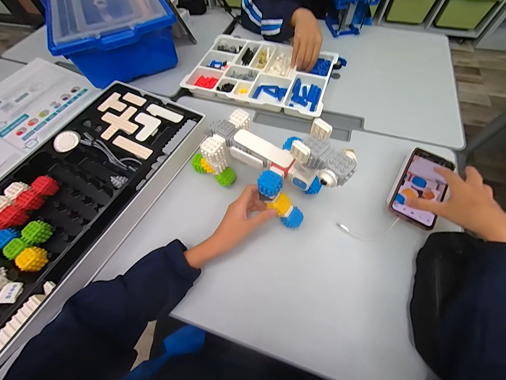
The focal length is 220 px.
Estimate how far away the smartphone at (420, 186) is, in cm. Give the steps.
Opposite edges: (436, 154), (406, 220)
Actual size across the line of sight ≈ 13.7 cm
Size in the image = √((436 - 406)² + (220 - 154)²) = 72 px
Distance from the camera = focal length · actual size / size in the image = 220 · 13.7 / 72 = 41.9 cm
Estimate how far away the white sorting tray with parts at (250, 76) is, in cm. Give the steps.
Opposite edges: (184, 77), (323, 105)
Actual size across the line of sight ≈ 40.6 cm
Size in the image = √((323 - 184)² + (105 - 77)²) = 142 px
Distance from the camera = focal length · actual size / size in the image = 220 · 40.6 / 142 = 62.9 cm
